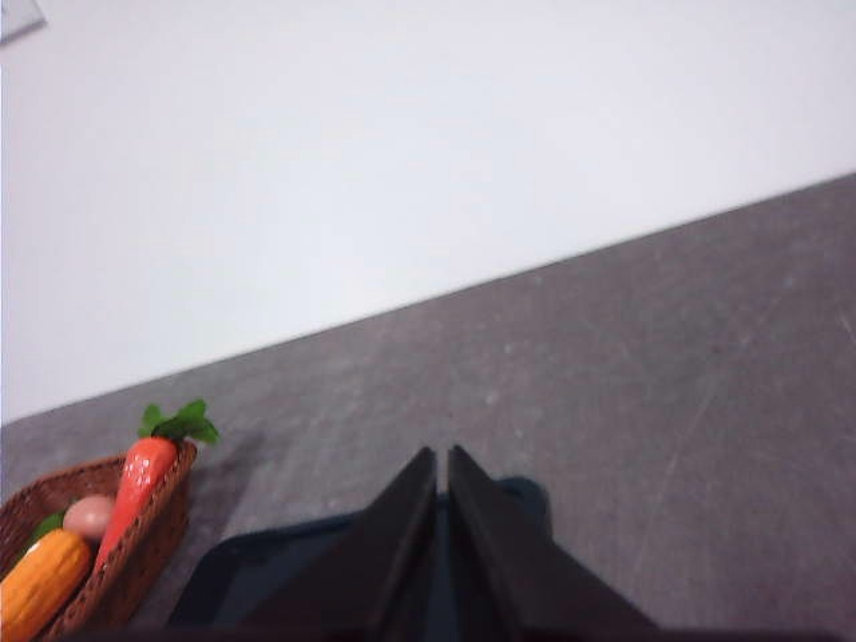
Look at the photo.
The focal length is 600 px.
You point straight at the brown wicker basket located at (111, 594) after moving twenty-two centimetres to the left and twenty-five centimetres down.
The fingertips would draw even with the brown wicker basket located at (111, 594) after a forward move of twenty-one centimetres.
